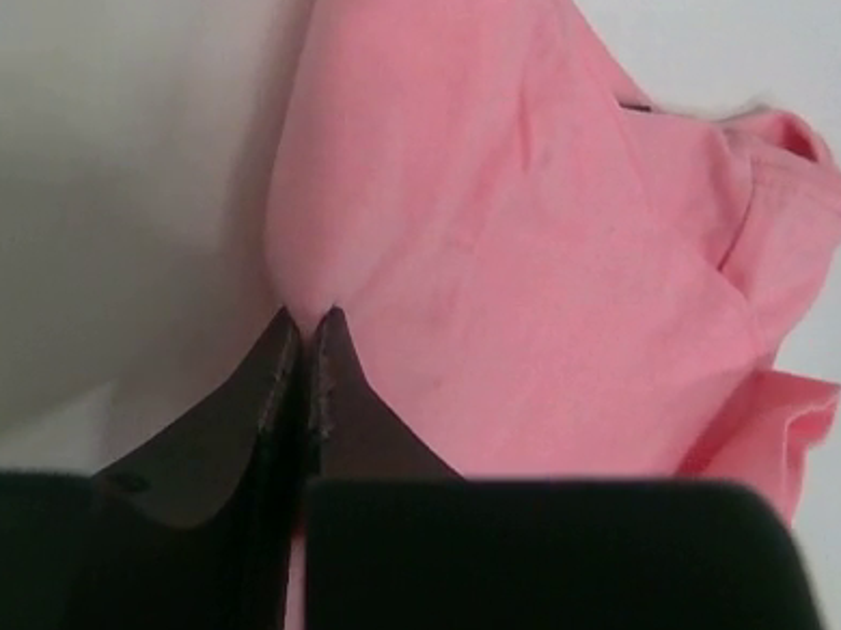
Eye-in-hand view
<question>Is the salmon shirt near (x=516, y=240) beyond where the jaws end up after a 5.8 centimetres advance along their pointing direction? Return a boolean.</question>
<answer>False</answer>
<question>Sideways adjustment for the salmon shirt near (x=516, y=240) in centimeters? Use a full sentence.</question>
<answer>Relative to the jaws, the side-to-side position of the salmon shirt near (x=516, y=240) is 4.5 centimetres to the right.</answer>
